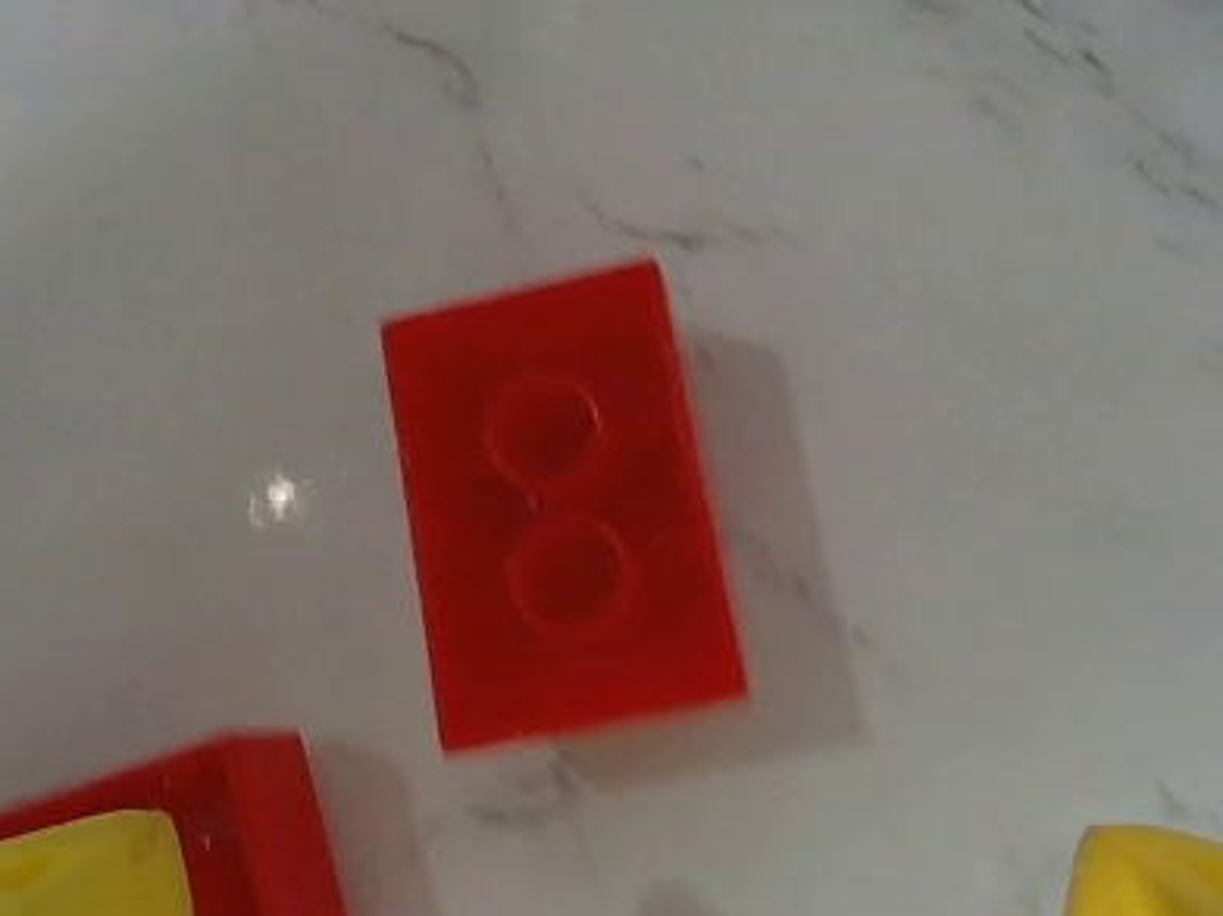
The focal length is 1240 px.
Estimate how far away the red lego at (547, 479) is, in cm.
13.0
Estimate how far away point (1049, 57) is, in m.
0.156
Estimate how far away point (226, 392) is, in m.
0.163
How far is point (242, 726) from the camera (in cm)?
15.3
